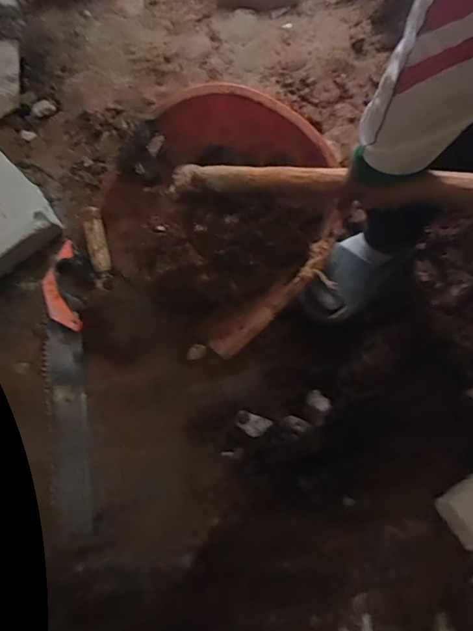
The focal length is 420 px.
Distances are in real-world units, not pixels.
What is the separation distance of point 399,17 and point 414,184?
0.662m

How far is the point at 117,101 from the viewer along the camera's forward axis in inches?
35.88

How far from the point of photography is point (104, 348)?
2.518ft

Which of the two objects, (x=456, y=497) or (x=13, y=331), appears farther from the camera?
(x=13, y=331)

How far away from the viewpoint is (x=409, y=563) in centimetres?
67.8

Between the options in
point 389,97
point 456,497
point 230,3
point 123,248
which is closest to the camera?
point 389,97

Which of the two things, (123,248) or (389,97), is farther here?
(123,248)

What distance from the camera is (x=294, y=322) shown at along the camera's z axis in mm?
814

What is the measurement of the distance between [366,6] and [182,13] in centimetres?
42.6

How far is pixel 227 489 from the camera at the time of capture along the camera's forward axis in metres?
0.736

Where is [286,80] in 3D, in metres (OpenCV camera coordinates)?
(0.108, -0.513, 0.922)

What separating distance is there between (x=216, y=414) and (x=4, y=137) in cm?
72.7

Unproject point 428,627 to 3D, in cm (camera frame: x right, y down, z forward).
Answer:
(29.2, 47.4, 64.3)

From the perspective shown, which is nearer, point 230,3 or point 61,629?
point 61,629

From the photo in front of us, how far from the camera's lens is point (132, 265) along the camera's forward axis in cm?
83.1

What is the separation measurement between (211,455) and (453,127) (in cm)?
60.2

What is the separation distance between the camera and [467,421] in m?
0.729

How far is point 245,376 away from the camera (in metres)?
0.778

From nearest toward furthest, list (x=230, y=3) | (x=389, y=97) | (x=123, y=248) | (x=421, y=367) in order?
(x=389, y=97), (x=421, y=367), (x=123, y=248), (x=230, y=3)

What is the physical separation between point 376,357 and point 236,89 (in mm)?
515

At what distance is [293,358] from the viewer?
0.786 metres

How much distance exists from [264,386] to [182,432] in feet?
0.553

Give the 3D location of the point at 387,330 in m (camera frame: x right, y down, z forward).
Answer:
(0.273, 0.026, 0.765)
